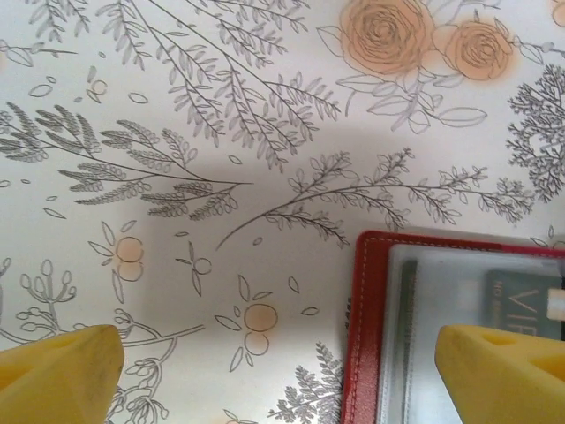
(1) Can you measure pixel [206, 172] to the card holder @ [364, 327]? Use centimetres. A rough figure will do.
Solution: Roughly 9 centimetres.
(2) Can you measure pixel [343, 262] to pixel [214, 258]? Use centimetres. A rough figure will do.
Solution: Roughly 5 centimetres.
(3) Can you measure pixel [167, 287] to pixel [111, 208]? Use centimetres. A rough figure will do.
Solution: Roughly 4 centimetres.
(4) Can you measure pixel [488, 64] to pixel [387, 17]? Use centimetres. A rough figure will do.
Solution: Roughly 5 centimetres.
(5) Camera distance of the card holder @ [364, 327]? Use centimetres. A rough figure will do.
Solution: Roughly 13 centimetres.
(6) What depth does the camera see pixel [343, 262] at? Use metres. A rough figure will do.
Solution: Roughly 0.14 metres.
